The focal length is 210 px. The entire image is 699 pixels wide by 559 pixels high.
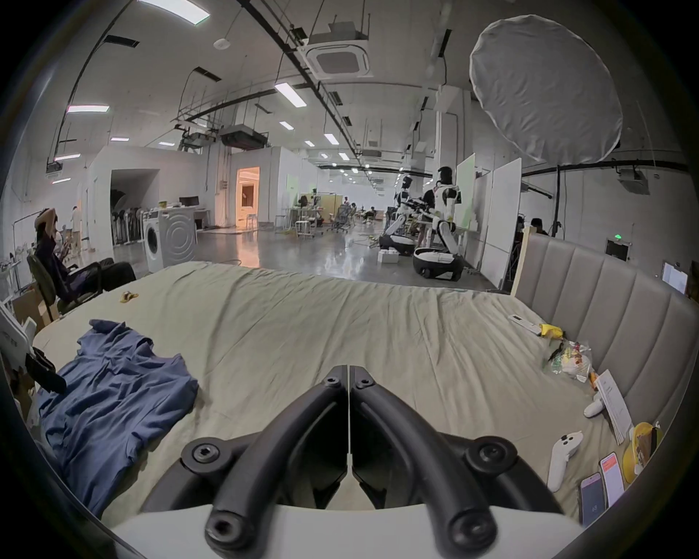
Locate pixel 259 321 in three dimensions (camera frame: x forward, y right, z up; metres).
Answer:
(0.549, -0.259, -0.120)

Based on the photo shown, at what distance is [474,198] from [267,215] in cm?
612.6

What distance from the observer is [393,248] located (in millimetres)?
3820

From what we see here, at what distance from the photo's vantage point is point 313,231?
5.681m

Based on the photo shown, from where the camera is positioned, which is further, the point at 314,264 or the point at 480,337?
the point at 314,264

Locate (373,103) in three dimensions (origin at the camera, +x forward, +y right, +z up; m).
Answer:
(5.086, 0.762, 5.712)

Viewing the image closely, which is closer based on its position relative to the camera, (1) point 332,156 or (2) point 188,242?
(2) point 188,242

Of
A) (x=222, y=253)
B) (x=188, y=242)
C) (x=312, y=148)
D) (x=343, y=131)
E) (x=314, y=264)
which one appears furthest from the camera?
(x=312, y=148)

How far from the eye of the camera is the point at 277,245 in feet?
14.322

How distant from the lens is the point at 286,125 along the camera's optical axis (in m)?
5.960

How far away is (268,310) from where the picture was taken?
62.0 cm

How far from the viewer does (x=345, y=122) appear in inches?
241.47

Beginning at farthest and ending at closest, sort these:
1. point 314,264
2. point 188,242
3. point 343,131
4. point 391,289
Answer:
1. point 343,131
2. point 314,264
3. point 188,242
4. point 391,289

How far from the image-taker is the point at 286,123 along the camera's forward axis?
589.8cm

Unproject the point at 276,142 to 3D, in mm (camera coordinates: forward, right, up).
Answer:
(6330, -2745, 5135)

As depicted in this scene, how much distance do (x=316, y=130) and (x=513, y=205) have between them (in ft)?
22.999

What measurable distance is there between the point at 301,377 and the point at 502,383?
0.454m

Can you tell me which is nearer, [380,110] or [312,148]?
[380,110]

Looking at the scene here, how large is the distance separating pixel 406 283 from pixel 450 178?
1.586 m

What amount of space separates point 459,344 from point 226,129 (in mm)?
7717

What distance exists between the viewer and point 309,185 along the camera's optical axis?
22.870 feet

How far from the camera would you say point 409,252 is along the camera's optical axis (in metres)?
3.807

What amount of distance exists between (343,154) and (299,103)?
3.288 metres
